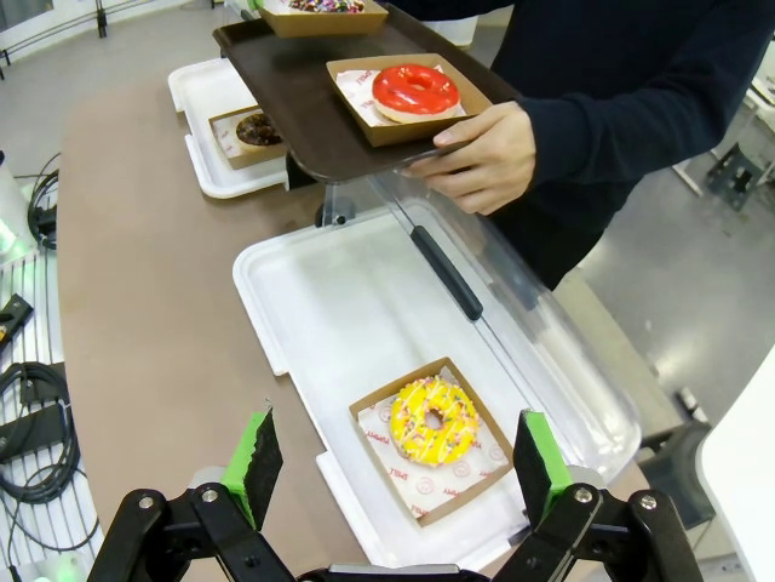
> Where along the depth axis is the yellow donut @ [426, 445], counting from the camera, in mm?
It's roughly 426 mm from the lens.
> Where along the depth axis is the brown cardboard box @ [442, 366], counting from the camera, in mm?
It's roughly 481 mm from the lens.
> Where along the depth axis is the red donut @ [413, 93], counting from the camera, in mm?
It's roughly 387 mm from the lens.
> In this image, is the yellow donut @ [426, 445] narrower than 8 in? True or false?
true
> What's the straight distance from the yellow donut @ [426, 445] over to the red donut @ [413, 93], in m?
My estimate is 0.346 m.
